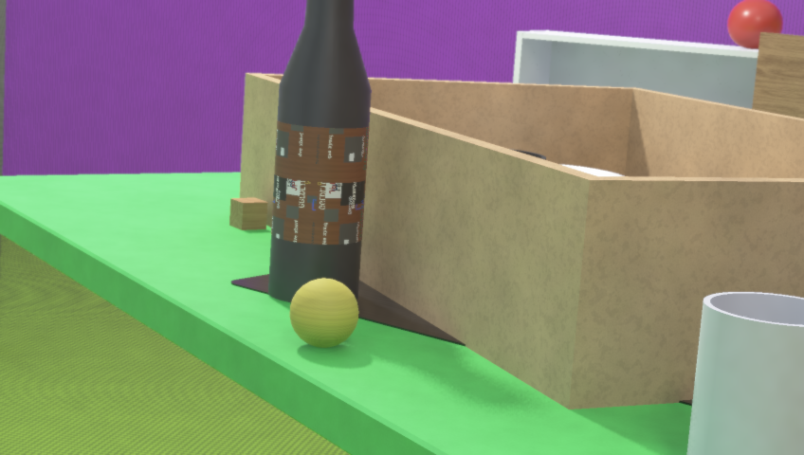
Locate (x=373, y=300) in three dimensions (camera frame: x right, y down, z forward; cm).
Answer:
(-1.9, 4.9, 96.1)

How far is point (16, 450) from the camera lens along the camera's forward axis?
248.6 cm

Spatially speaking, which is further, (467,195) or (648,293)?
(467,195)

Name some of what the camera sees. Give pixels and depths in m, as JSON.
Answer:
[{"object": "ball", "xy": [323, 313], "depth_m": 0.819}]

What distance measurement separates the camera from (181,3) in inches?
158.57

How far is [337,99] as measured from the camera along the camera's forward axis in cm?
91.6

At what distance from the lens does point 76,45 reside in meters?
4.184

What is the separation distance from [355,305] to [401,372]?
0.054 metres

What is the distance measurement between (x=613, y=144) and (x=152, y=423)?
1.498m

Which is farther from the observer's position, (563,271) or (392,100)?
(392,100)

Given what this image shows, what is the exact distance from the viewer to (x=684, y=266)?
30.02 inches

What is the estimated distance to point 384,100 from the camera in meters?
1.314

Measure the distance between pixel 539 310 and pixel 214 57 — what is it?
3322 mm

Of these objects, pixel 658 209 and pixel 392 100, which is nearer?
pixel 658 209

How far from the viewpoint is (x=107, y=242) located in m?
1.101

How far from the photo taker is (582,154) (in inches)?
55.30

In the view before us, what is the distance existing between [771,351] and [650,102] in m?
0.779

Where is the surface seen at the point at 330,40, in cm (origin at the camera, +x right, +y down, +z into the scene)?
(-4.5, -11.8, 91.9)
